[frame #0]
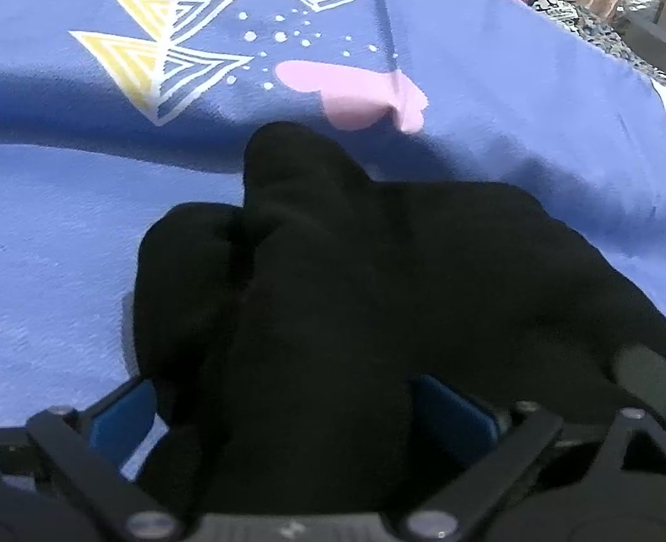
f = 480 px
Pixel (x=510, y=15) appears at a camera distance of 0.311 metres.
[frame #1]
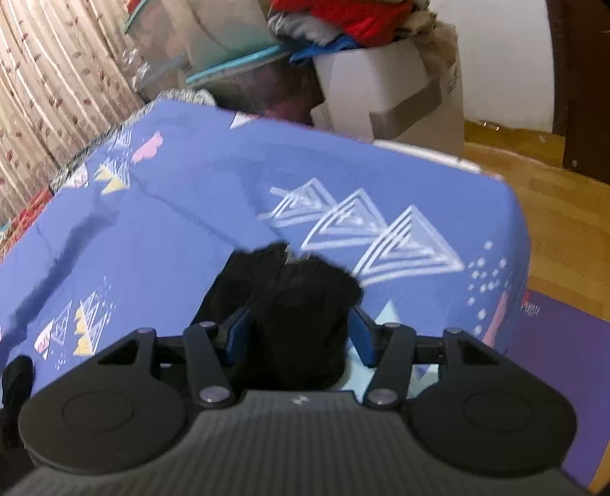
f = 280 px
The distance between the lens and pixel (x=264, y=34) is 0.377 metres.
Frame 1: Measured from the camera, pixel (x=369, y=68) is 0.311 metres away.
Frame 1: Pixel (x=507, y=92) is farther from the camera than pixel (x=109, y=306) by 0.497 metres.
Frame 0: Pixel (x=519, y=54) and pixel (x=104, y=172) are 0.281 metres apart.
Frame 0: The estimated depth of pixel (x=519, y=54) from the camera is 0.295 metres.
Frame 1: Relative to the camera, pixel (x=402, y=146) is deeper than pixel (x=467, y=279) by 0.170 metres.
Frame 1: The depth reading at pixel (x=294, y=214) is 0.299 metres.
